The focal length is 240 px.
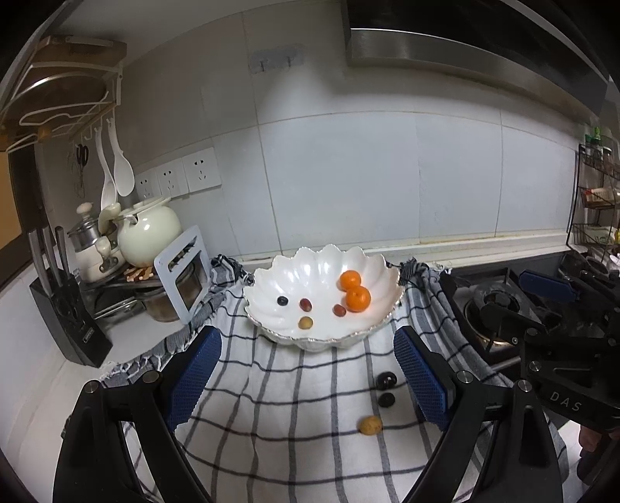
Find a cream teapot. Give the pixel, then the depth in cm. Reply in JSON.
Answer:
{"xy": [149, 236], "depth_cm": 39.8}

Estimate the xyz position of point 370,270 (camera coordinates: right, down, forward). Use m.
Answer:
(0.130, 0.016, 0.480)

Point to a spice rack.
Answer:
(597,194)

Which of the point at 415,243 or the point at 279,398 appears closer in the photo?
the point at 279,398

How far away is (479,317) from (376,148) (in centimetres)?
37.8

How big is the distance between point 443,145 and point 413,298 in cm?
34.2

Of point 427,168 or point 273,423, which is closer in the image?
point 273,423

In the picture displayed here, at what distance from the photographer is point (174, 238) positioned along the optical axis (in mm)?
451

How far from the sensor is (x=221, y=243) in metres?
0.565

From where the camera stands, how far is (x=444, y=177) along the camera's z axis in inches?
17.83

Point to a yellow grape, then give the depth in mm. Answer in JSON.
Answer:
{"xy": [370, 425], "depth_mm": 221}

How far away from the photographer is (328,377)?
315 mm

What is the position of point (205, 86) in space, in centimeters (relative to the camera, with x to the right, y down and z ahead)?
(-22.1, -38.1, 37.5)

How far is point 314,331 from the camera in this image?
0.392m

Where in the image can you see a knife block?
[68,325]

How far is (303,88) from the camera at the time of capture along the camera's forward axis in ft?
1.258

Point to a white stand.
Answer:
[182,271]

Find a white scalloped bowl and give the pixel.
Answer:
[271,329]

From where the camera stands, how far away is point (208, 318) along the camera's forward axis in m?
0.457

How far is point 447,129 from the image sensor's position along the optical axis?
1.305ft

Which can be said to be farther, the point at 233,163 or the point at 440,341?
the point at 233,163

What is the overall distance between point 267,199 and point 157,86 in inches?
16.16

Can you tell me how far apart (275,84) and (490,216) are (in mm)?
607
